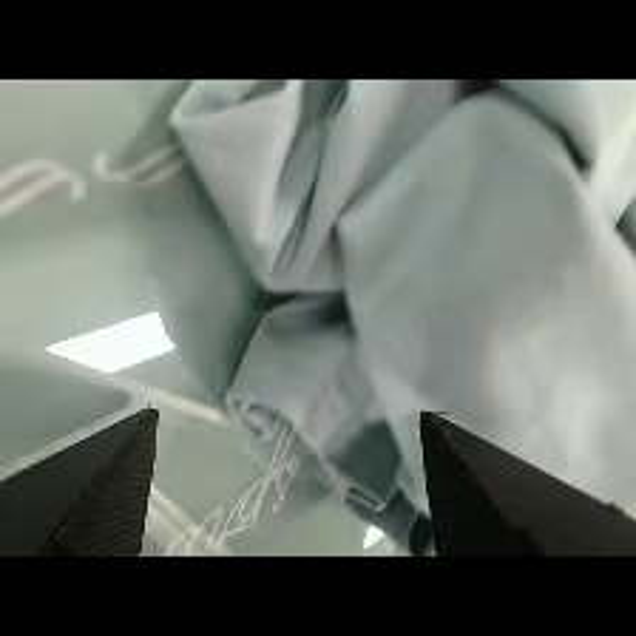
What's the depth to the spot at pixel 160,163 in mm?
148mm.
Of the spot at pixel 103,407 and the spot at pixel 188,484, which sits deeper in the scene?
The spot at pixel 188,484.
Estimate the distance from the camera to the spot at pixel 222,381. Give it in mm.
197mm.
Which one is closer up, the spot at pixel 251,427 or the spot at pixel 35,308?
The spot at pixel 35,308.
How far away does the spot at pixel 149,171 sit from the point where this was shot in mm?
147mm.
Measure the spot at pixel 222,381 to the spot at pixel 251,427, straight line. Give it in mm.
26mm.
